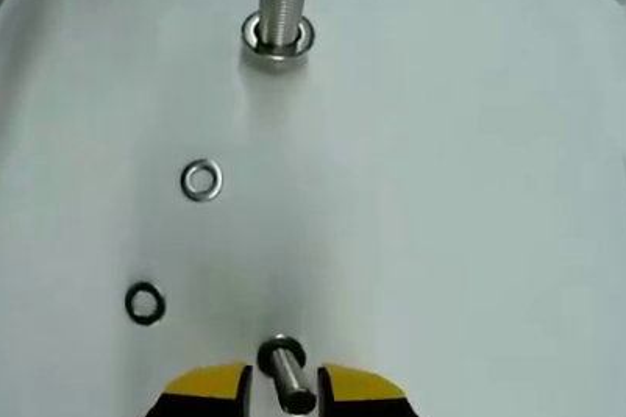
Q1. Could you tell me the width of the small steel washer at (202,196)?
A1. Best guess: 19 mm.

